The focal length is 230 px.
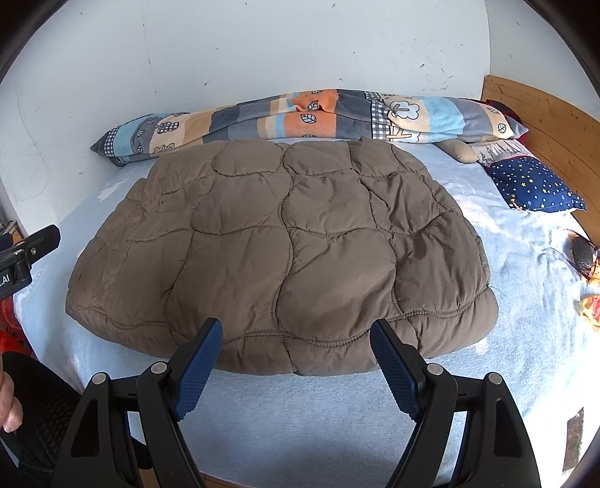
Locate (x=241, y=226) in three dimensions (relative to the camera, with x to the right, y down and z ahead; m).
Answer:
(-0.050, -0.030, 0.210)

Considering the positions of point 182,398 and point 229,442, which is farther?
point 229,442

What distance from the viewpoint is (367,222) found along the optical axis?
220 millimetres

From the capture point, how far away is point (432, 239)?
7.68 inches

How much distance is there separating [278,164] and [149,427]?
292 mm

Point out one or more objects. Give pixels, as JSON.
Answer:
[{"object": "navy star pillow", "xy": [533, 184]}, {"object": "wooden headboard", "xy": [544, 113]}]

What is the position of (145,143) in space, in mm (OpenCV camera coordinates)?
(-618, -474, 711)

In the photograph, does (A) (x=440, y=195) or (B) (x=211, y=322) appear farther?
(A) (x=440, y=195)

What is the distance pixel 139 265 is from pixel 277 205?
160mm

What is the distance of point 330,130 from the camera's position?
67.9cm

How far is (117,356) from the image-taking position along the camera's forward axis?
0.715 feet

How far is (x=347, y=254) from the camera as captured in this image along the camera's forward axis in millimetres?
192

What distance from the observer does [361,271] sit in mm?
183

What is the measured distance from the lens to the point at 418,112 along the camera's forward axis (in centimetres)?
55.2

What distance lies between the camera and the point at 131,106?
82.5 cm

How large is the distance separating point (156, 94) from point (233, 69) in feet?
1.788

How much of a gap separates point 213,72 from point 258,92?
304 millimetres

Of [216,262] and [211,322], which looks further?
[216,262]
